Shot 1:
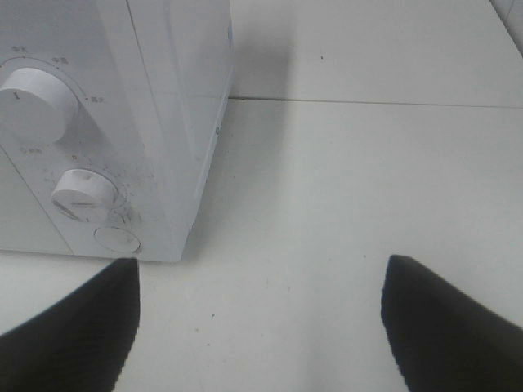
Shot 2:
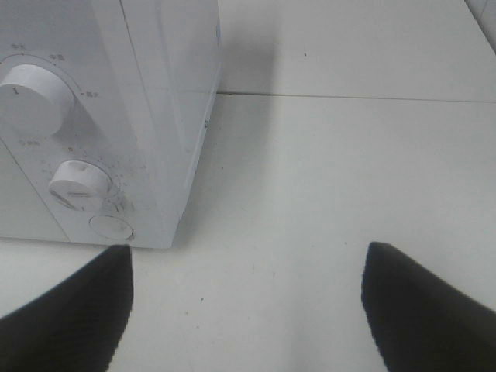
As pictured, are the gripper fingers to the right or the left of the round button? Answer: Right.
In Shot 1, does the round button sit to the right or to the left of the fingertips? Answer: Left.
